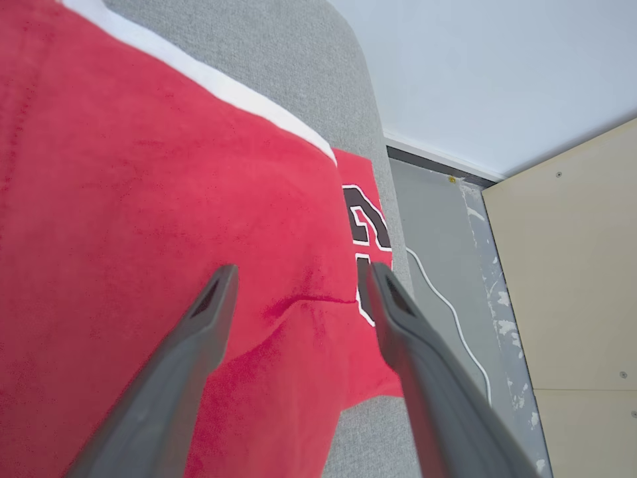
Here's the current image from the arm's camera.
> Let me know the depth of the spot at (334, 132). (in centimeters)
27.4cm.
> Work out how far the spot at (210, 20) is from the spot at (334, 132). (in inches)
4.6in.
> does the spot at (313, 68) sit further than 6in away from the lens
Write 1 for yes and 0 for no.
1
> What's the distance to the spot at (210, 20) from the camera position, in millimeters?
234mm.
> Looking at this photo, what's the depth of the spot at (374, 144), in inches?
12.1in.
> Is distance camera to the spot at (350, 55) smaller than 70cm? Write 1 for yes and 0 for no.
1
